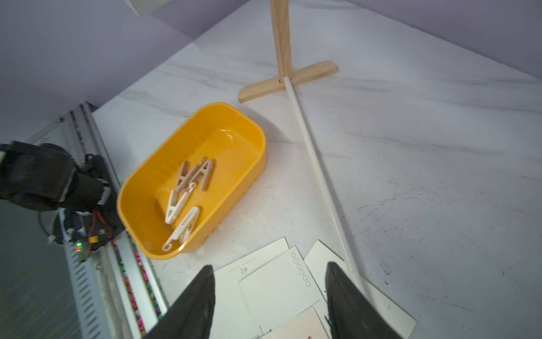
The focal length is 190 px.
What's the distance from my viewpoint to the surface at (368, 234)? (Unit: cm) Number only.
=> 28.7
Estimate the camera's range to the surface at (200, 219). (Unit: cm) Number only.
=> 33.8
Is the distance from the camera to the surface at (120, 209) smaller than the distance from the camera to the yellow tray seen at (235, 138)? Write 1 for yes and 0 for no.
=> 1
What's the as-the-crow-flies distance from the white rod seen at (316, 169) to the yellow tray seen at (235, 138)? (Unit: cm) Number only.
=> 17.4
Tell me how much more distant the surface at (94, 30) is than the surface at (302, 197). (Unit: cm) Number only.
=> 12.6
Estimate the distance that separates the surface at (368, 234) and the surface at (347, 121). (Unit: cm) Number only.
=> 19.6
Give the depth of the white rod seen at (316, 169) relative to the camera. (Unit: cm) Number only.
=> 33.1
Along the viewing direction, how far away is the surface at (331, 234)? (Unit: cm) Number only.
=> 29.6
